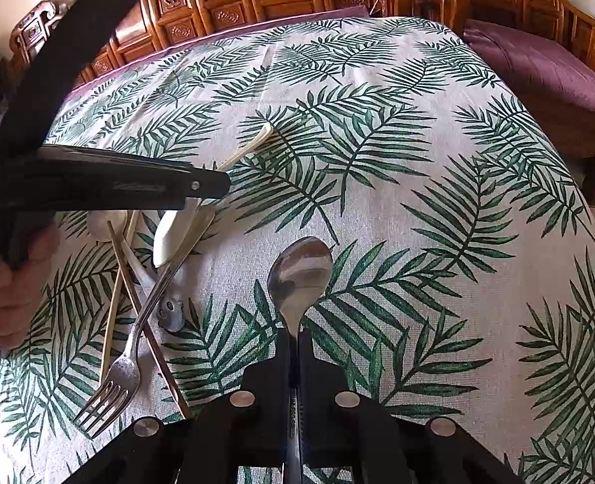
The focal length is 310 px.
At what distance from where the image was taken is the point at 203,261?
19.7 cm

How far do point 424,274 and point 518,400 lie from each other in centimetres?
9.1

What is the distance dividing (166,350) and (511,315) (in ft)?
0.664

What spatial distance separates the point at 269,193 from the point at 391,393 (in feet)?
0.513

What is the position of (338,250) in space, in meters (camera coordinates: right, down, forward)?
(0.025, 0.005, 0.183)

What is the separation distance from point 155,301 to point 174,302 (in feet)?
0.051

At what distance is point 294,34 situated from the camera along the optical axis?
45.0 cm

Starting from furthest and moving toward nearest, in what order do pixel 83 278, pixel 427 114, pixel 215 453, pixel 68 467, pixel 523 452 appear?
pixel 427 114 → pixel 83 278 → pixel 68 467 → pixel 523 452 → pixel 215 453

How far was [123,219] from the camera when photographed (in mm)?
238

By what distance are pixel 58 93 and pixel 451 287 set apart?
0.213 metres

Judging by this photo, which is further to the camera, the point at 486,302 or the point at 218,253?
the point at 218,253

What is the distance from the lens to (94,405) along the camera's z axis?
0.480 ft

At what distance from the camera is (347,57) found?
352 millimetres

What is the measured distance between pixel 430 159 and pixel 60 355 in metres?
0.325

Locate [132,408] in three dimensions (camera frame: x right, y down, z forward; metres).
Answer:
(-0.099, 0.098, 0.144)

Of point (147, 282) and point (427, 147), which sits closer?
point (147, 282)

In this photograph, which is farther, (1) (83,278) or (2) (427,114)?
(2) (427,114)

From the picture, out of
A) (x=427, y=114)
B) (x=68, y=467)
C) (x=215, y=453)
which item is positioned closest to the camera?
(x=215, y=453)

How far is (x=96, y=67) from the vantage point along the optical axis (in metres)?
1.113

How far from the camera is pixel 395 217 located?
0.627 feet

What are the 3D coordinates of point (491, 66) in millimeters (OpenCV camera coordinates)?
(444, -412, 516)

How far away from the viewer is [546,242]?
0.158 metres

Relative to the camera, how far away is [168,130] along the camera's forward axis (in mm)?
316
